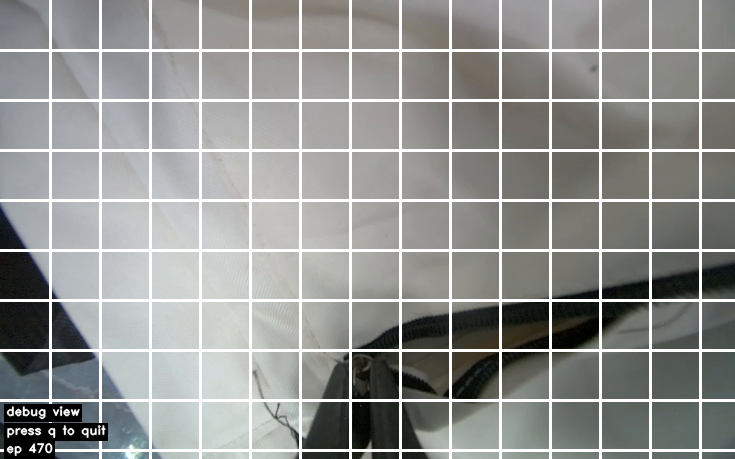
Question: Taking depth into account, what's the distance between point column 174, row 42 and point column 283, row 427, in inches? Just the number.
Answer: 6.3

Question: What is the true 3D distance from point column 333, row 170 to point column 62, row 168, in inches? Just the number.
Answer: 4.2

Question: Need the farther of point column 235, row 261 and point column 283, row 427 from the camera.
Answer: point column 283, row 427

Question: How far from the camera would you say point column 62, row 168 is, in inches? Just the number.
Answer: 4.0

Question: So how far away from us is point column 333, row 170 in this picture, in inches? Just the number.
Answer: 4.2

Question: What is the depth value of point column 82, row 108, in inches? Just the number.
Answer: 4.0

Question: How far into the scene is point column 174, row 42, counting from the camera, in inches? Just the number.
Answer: 3.6

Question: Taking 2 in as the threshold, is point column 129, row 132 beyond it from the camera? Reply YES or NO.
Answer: YES

